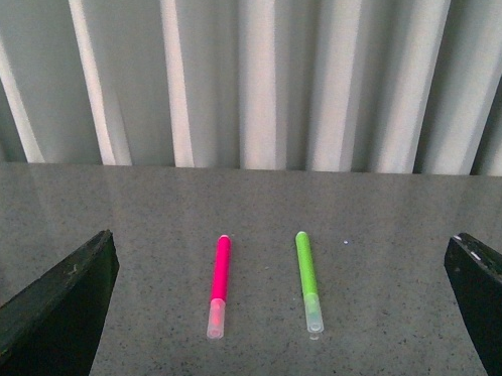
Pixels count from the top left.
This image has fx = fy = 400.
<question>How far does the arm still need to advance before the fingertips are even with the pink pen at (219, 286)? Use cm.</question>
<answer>21.9 cm or so.</answer>
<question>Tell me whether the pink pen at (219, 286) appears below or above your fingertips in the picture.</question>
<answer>In the picture, the pink pen at (219, 286) is below the fingertips.</answer>
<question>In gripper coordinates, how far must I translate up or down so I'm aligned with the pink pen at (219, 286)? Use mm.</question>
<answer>The gripper should go 262 mm down.</answer>
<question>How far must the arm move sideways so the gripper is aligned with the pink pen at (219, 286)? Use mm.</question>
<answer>Maybe 32 mm left.</answer>
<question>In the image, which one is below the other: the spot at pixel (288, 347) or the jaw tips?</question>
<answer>The spot at pixel (288, 347) appears below the jaw tips in the image.</answer>
